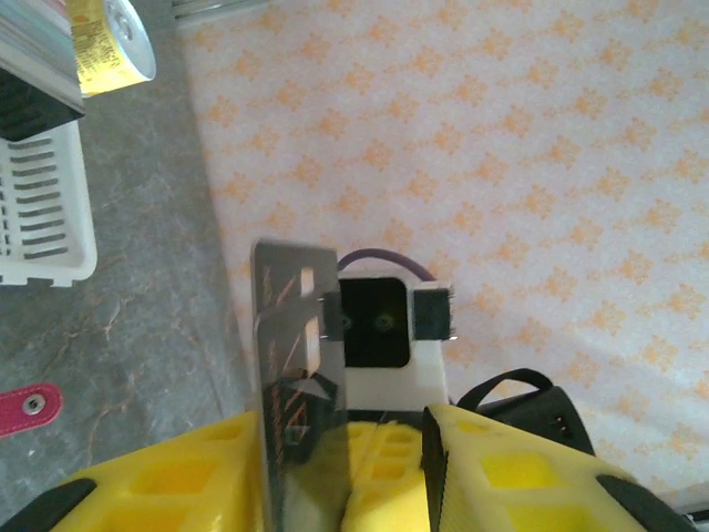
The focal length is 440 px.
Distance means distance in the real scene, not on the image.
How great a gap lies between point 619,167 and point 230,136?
66.6 cm

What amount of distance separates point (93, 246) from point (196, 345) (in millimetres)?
251

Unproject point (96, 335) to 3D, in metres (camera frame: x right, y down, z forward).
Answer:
(-0.200, 0.054, 0.343)

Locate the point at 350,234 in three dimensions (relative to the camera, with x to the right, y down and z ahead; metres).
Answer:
(0.003, -0.056, 0.745)

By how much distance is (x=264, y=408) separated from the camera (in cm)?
6.9

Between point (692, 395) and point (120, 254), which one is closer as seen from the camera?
point (120, 254)

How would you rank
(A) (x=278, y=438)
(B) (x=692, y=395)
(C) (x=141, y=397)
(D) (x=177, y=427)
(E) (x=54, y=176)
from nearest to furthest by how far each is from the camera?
(A) (x=278, y=438)
(E) (x=54, y=176)
(C) (x=141, y=397)
(D) (x=177, y=427)
(B) (x=692, y=395)

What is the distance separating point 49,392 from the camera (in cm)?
22.8

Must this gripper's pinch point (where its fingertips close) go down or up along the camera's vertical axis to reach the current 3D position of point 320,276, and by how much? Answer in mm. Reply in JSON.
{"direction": "up", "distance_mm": 33}

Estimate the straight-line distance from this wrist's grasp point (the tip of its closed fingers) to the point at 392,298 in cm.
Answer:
9.8

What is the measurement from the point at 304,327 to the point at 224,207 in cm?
70.9

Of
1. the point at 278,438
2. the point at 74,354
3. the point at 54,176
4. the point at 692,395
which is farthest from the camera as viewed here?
the point at 692,395

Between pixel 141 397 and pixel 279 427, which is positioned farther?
pixel 141 397

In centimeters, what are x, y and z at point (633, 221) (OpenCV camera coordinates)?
(47.0, -7.6, 71.5)

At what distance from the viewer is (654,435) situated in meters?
0.70

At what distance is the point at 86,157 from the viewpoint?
0.38m

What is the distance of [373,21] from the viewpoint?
0.76m

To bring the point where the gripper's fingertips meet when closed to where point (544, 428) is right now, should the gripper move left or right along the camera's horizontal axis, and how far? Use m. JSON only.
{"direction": "right", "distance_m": 0.104}

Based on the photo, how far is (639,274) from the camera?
27.96 inches

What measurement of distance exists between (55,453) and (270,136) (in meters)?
0.60

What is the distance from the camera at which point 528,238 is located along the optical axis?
0.73 meters

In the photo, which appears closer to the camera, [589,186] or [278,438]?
[278,438]

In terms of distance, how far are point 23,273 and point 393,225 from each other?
57.3 centimetres

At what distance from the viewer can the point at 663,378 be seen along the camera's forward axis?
70.0 centimetres

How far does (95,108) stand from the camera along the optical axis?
1.356ft

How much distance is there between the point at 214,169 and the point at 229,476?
0.75m

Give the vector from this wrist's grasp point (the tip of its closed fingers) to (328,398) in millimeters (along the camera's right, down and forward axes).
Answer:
(-6, -5, 5)
